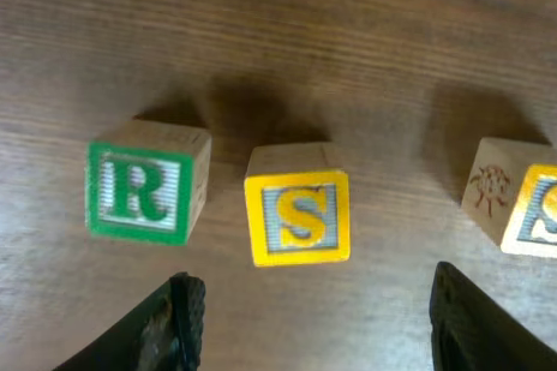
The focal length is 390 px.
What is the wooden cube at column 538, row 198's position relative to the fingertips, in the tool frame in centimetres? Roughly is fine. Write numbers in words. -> seven centimetres right; one centimetre up; three centimetres forward
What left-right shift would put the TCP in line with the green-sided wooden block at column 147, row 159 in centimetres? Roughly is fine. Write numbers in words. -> four centimetres left
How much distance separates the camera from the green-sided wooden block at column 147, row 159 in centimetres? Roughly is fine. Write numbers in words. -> eleven centimetres
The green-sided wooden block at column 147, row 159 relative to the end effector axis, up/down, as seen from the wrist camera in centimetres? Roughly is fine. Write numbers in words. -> two centimetres up
